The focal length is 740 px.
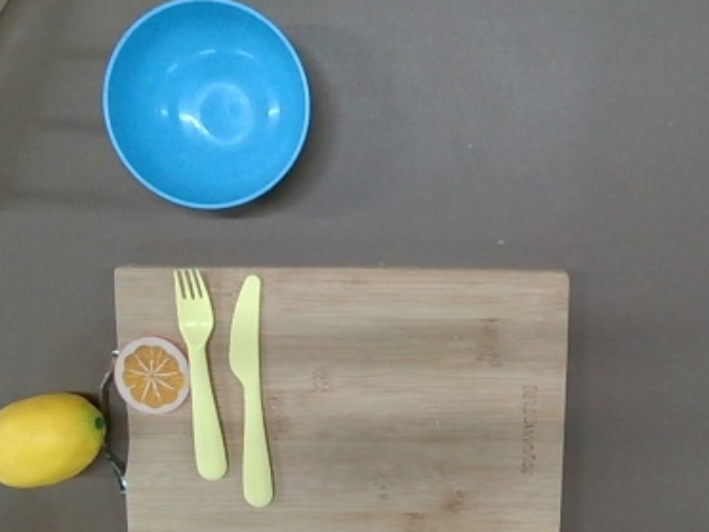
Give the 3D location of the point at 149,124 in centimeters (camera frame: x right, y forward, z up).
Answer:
(-13.8, 52.0, 9.6)

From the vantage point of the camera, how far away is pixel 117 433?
57.6 centimetres

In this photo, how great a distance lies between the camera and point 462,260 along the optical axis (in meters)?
0.539

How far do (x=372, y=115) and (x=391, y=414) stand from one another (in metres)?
0.218

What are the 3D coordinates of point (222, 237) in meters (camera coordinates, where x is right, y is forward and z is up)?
(-0.096, 0.557, 0.021)

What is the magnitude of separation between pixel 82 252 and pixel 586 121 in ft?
1.251

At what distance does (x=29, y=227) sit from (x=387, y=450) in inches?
12.29

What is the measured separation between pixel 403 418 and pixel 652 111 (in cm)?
28.7

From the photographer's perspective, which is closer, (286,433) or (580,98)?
(580,98)

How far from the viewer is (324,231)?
1.798 ft

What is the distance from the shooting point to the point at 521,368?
53.0 centimetres

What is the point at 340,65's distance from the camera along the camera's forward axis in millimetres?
534

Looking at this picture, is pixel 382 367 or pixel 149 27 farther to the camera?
pixel 382 367

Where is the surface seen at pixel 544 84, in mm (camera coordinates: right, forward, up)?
(136, 520, 129)

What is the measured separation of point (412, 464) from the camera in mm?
546

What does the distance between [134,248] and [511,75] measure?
30.3cm

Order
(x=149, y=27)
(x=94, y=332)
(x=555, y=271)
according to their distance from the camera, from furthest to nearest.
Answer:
(x=94, y=332)
(x=555, y=271)
(x=149, y=27)

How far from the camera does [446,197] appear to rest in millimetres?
536

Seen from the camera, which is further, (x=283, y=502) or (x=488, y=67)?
(x=283, y=502)

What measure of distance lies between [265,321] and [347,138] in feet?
0.476

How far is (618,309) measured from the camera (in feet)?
1.743

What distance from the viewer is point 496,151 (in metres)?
0.529

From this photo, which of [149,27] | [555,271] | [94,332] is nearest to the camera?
[149,27]
